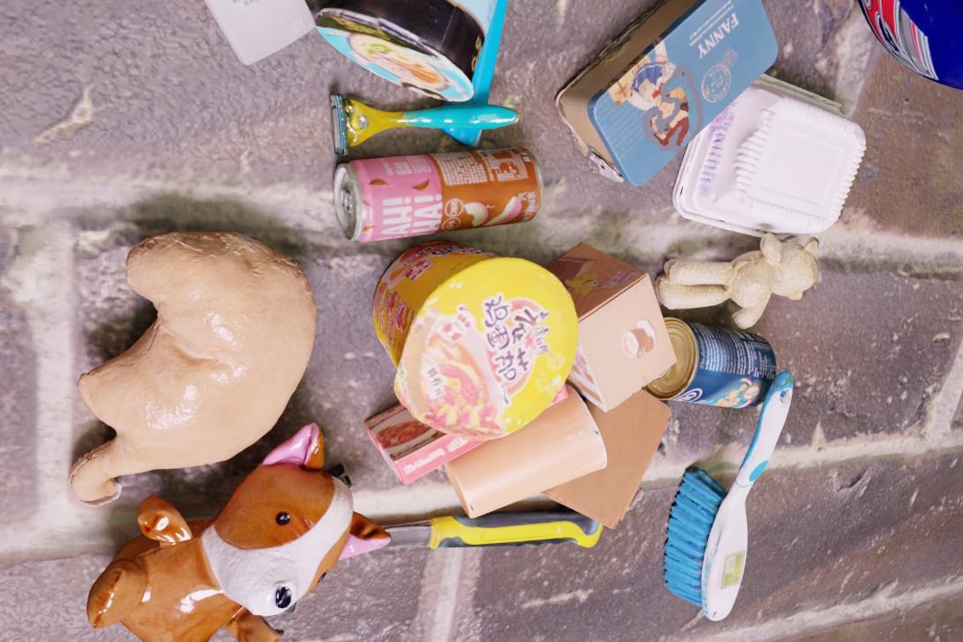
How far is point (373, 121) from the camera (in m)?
0.56
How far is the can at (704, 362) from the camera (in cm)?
76.7
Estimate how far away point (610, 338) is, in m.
0.64
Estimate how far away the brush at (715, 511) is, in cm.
81.8
